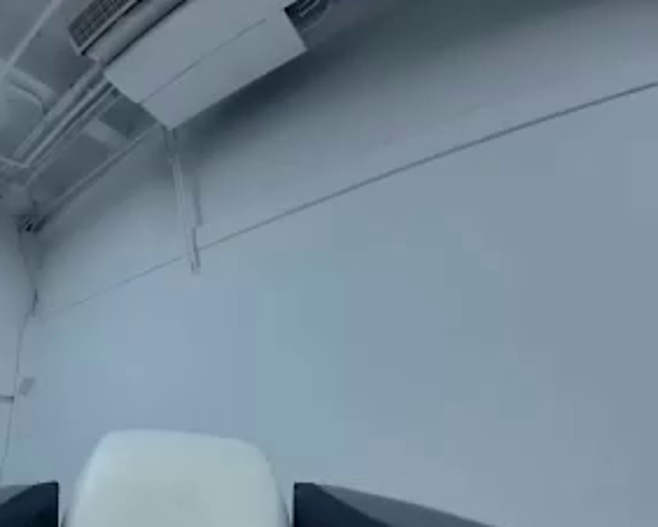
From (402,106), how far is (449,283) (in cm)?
74.7

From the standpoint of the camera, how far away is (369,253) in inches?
51.03

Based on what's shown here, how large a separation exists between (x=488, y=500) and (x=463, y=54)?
5.159 ft

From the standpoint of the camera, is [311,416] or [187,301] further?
[187,301]

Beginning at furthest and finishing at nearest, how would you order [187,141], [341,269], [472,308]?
1. [187,141]
2. [341,269]
3. [472,308]

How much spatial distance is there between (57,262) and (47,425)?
45.56 inches

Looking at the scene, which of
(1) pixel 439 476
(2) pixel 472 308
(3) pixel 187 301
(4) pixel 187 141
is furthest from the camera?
(4) pixel 187 141

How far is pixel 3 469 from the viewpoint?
1.34 meters

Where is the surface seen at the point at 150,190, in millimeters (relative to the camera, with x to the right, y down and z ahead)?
(-964, -447, 1817)

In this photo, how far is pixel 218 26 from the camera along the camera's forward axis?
1278 millimetres

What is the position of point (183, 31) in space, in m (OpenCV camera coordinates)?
(-0.496, -0.956, 1.242)

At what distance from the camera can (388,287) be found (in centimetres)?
123.4

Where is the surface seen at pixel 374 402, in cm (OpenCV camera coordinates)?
(16.1, 42.8, 111.8)

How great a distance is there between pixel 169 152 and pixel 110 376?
1.24m

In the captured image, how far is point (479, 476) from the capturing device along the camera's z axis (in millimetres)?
957

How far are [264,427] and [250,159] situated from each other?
1.20 m

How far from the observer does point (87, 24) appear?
1098mm

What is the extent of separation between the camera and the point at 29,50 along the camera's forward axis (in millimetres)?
1281

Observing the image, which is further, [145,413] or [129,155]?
[129,155]

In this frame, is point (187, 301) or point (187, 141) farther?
point (187, 141)

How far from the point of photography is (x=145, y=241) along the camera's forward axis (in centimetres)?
170.0

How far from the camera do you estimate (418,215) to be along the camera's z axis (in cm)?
128.6

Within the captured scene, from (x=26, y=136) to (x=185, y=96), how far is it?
3.422 feet
